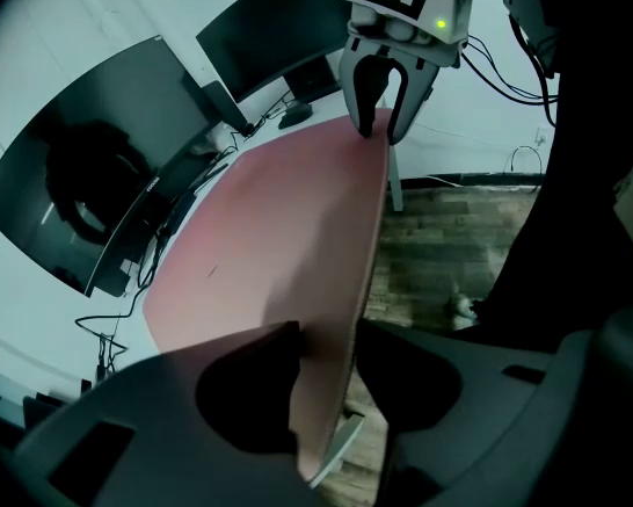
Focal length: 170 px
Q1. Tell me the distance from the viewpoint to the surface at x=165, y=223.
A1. roughly 34.5 cm

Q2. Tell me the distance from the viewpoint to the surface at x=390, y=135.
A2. roughly 16.1 cm

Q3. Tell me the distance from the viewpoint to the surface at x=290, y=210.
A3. roughly 15.9 cm

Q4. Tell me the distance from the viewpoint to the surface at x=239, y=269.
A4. roughly 16.3 cm

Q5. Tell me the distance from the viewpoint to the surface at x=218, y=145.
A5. roughly 48.1 cm

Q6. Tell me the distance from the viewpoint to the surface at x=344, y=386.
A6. roughly 9.4 cm

